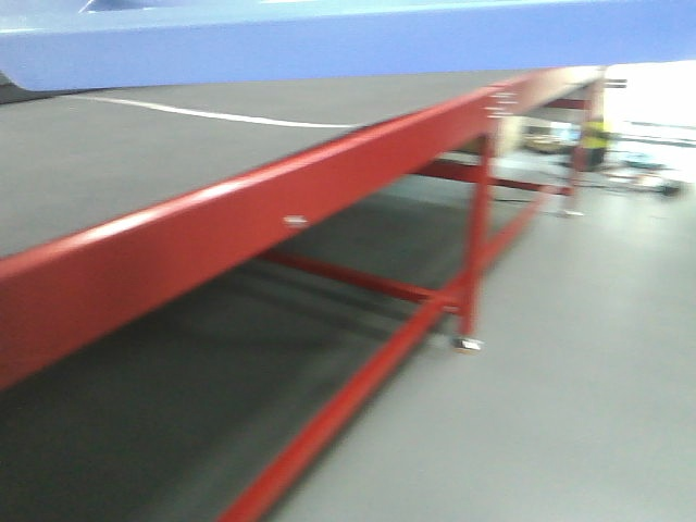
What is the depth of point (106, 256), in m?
0.49
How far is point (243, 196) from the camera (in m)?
0.63
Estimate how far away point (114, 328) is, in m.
0.52
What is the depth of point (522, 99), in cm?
153.0
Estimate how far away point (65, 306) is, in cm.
46.8
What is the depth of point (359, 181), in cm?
85.0
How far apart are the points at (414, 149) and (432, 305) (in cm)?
74.9
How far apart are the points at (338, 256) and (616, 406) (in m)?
1.23
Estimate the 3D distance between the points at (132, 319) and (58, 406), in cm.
113.5
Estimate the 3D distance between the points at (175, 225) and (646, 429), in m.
1.29
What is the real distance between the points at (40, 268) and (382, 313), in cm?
148.4
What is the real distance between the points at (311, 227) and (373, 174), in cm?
18.7
